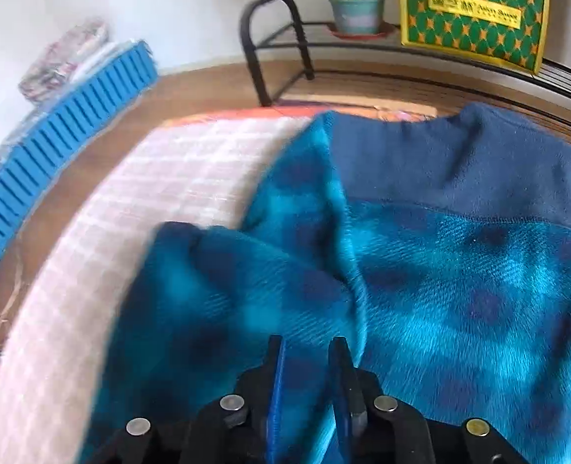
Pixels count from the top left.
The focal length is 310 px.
[INFO] the surface at (267, 323) distance from viewpoint: 158 mm.
[INFO] larger camera distance the surface at (228, 247) or the surface at (491, 393): The surface at (228, 247).
[INFO] the surface at (532, 184) depth: 173 mm.
[INFO] depth of the surface at (319, 28): 814 mm.
[INFO] the surface at (298, 418) depth value: 130 mm.
[INFO] the surface at (472, 294) camera distance: 144 mm.
